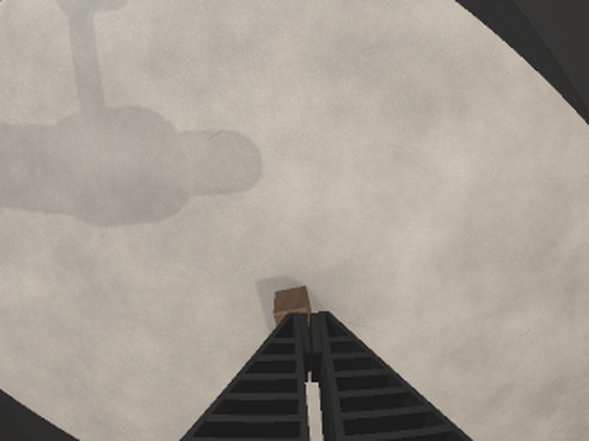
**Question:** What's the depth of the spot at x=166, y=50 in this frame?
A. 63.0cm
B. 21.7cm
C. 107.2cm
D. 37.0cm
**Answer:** B

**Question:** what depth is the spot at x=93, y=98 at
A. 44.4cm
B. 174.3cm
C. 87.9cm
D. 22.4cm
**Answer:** D

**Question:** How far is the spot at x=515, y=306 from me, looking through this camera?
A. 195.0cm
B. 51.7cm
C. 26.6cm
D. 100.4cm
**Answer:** C

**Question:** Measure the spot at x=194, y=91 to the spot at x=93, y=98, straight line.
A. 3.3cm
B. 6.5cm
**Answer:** B

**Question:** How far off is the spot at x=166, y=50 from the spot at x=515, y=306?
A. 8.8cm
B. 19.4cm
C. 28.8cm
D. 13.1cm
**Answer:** C

